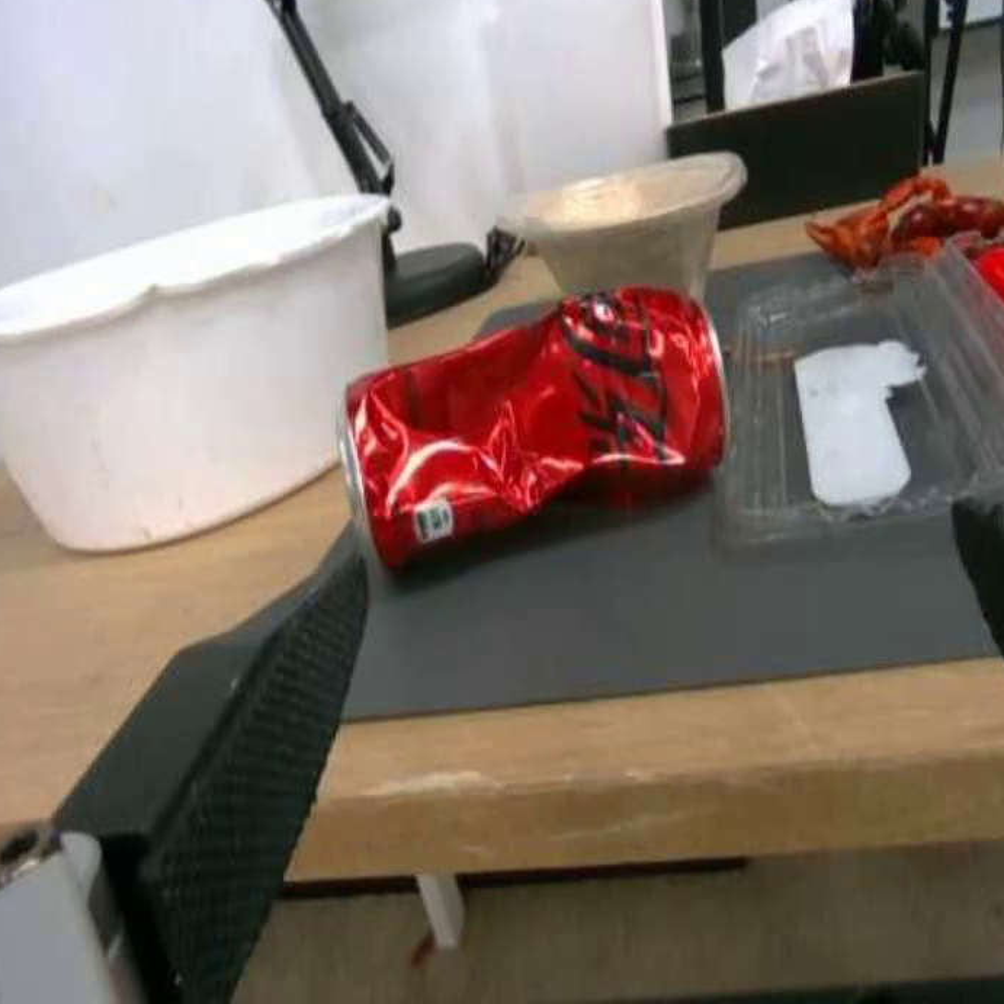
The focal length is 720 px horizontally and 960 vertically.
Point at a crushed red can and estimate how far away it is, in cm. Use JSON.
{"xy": [594, 403], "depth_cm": 26.0}
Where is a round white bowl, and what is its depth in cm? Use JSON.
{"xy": [154, 384], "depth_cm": 30.5}
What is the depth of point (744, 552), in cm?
23.9
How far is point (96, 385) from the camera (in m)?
0.299
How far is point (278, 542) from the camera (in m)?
0.322
